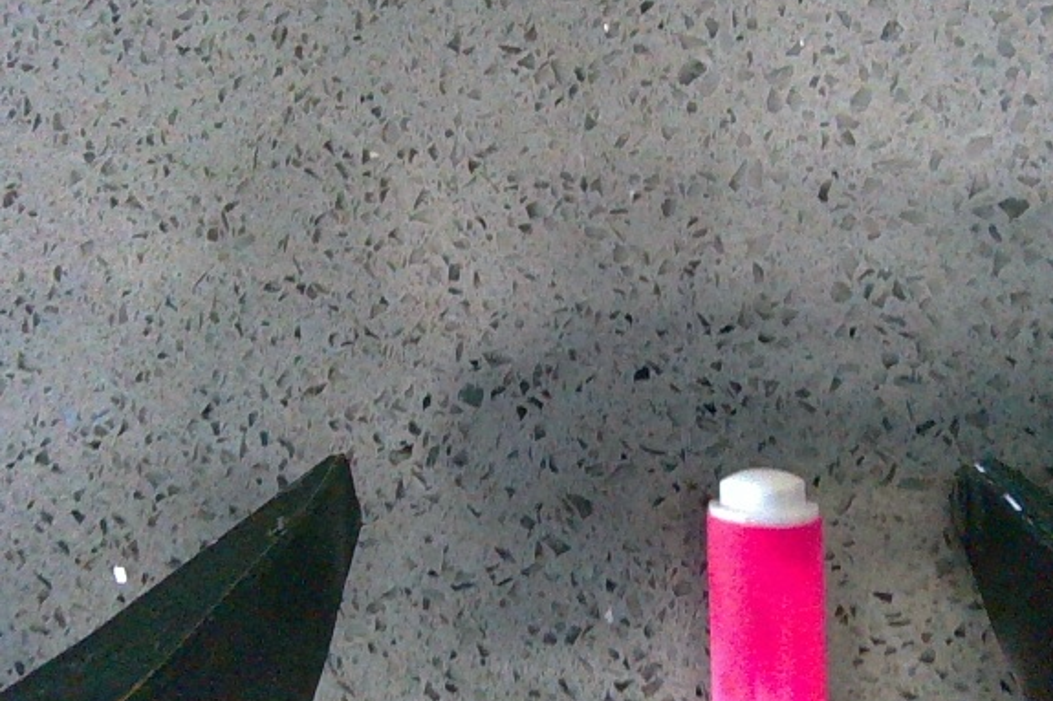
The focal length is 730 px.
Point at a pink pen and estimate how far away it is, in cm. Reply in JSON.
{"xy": [768, 623], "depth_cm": 8.8}
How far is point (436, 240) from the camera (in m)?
0.11
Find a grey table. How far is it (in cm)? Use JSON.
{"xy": [552, 147], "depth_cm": 10.9}
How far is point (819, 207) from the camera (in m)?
0.10
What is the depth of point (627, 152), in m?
0.11
